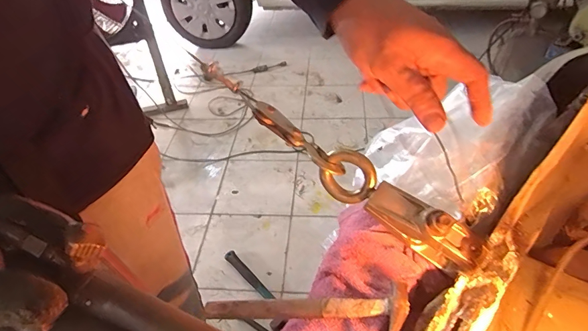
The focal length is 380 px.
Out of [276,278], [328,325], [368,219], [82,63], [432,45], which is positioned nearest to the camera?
[432,45]

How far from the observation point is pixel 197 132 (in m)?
1.86

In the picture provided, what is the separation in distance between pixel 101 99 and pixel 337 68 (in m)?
1.75

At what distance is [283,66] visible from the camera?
89.94 inches

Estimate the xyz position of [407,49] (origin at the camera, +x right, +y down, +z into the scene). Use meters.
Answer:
(0.087, -0.088, 0.287)

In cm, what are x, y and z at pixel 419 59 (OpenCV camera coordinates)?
(10.1, -8.5, 30.1)

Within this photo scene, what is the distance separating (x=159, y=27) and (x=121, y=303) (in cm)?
254.6

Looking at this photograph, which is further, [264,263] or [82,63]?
[264,263]

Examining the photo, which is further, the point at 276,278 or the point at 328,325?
the point at 276,278

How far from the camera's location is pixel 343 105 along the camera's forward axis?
1968 millimetres

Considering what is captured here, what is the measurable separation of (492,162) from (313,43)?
1914mm

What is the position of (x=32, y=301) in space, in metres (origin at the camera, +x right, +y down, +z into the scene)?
(-0.145, 0.075, 0.208)

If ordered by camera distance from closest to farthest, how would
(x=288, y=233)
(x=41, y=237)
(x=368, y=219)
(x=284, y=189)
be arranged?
(x=41, y=237) → (x=368, y=219) → (x=288, y=233) → (x=284, y=189)

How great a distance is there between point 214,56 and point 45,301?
8.140ft

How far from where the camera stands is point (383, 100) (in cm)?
181.4

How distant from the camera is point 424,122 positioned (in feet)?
1.02

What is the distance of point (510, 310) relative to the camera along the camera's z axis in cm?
58.2

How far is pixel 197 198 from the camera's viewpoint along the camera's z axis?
152.9cm

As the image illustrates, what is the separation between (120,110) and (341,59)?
172.2cm

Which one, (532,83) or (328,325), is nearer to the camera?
(328,325)

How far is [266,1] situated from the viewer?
2324 mm

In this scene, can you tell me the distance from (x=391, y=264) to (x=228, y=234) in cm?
101.4

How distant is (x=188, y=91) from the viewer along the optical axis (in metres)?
2.21
